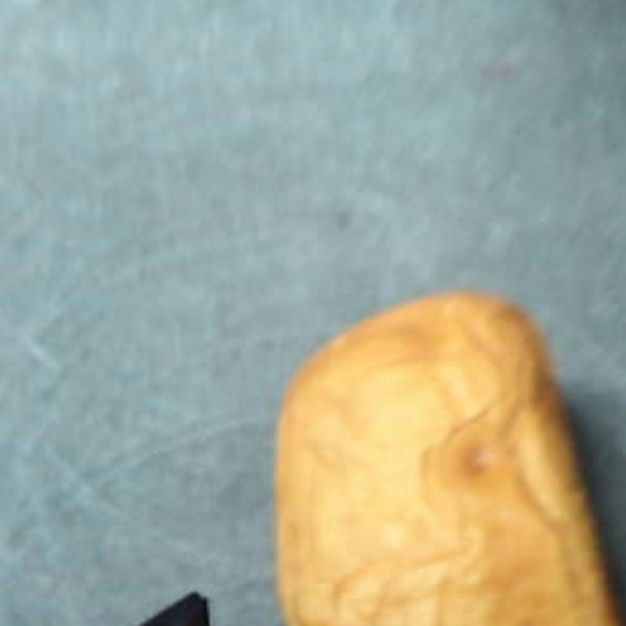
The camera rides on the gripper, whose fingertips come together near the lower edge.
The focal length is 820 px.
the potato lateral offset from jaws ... 0.3 cm right
